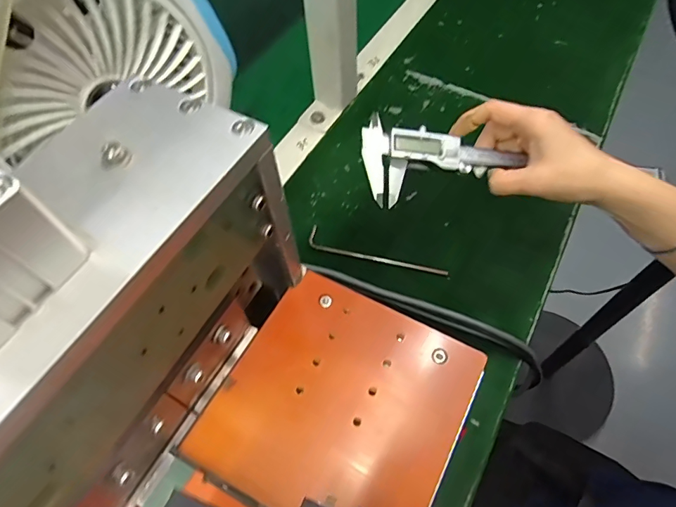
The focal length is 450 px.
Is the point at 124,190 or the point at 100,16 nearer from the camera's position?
the point at 124,190

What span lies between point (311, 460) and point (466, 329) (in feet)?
0.634

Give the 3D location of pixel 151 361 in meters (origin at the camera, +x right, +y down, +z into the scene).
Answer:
(-0.084, 0.049, 0.211)

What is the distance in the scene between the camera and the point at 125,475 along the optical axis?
0.747ft

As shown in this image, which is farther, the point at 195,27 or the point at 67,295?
the point at 195,27

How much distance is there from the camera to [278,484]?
0.252m

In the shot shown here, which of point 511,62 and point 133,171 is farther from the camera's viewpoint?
point 511,62

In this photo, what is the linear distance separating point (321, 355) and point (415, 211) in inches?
9.44

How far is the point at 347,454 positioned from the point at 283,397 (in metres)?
0.051

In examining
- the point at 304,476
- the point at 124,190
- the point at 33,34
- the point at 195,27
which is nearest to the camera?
the point at 124,190

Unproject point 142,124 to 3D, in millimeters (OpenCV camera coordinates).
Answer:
(-88, -59, 214)

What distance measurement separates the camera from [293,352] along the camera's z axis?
0.293 meters

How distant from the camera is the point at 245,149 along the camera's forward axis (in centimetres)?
20.8

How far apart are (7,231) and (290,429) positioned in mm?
179

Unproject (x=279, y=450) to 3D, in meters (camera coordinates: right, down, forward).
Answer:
(-0.033, 0.113, 0.261)

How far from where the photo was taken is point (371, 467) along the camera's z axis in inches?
10.02

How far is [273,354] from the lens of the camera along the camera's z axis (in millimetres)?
293

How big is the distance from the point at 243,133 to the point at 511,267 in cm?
32.8

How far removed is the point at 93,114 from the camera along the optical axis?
21.6 centimetres

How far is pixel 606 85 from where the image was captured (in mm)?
604

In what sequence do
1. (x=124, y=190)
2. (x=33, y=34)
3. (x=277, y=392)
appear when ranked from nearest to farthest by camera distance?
(x=124, y=190) < (x=277, y=392) < (x=33, y=34)

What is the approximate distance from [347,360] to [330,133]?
33.0cm

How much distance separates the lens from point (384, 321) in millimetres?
299
